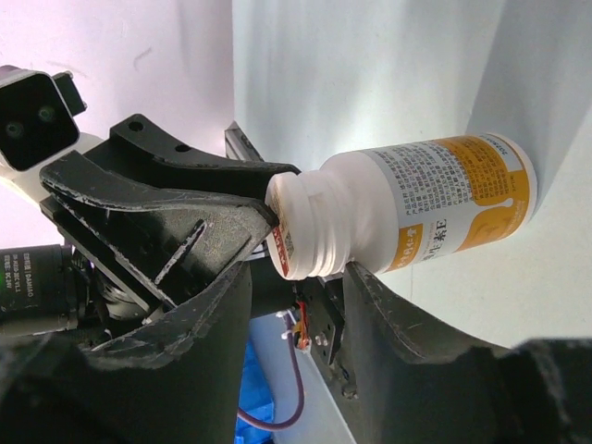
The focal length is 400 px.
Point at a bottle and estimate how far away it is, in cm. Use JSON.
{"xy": [399, 203], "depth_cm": 14.2}
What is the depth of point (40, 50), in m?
0.488
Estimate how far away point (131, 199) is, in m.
0.173
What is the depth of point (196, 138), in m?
0.637
